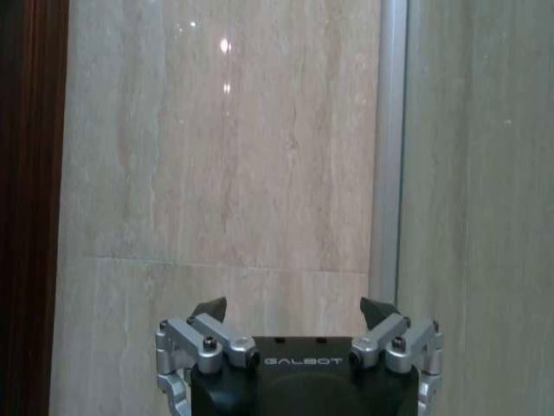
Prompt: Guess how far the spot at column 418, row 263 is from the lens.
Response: about 51 cm

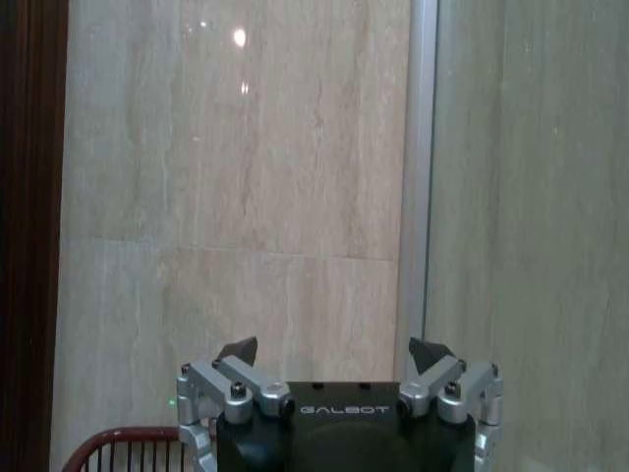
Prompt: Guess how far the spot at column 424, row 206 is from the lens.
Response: about 49 cm

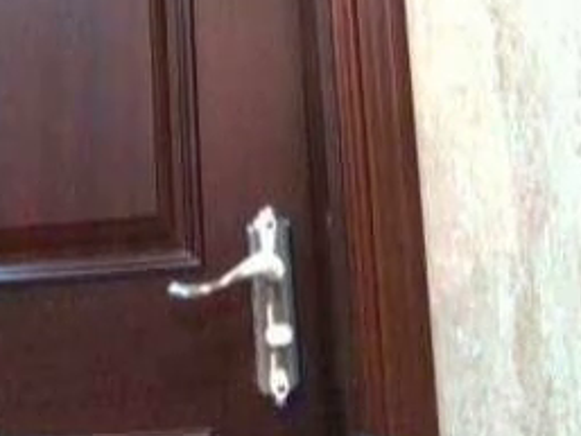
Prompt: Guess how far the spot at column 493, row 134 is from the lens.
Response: about 71 cm

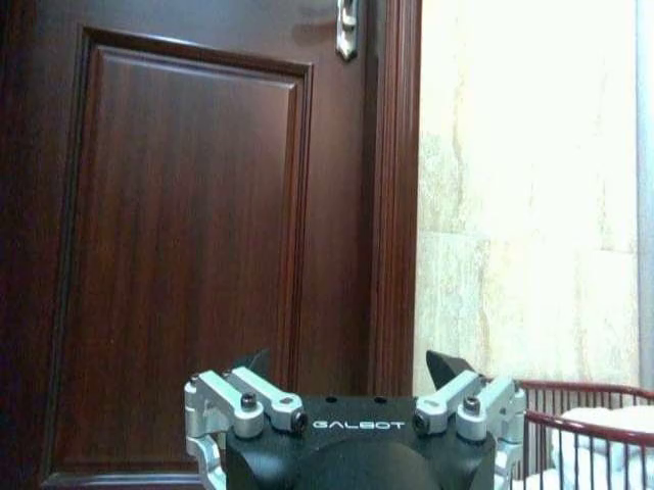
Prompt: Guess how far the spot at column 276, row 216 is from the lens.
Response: about 68 cm

